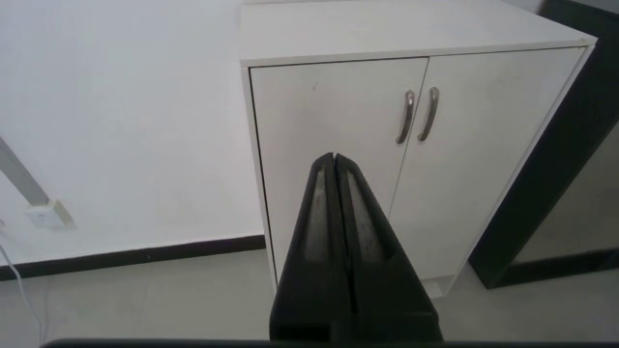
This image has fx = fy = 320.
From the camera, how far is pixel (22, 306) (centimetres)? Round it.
88

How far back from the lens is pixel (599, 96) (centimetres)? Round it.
56

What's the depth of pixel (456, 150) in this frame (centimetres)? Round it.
52

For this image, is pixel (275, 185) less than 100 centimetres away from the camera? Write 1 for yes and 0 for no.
1

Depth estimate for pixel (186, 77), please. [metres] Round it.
0.63

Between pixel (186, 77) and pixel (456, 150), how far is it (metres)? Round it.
0.52

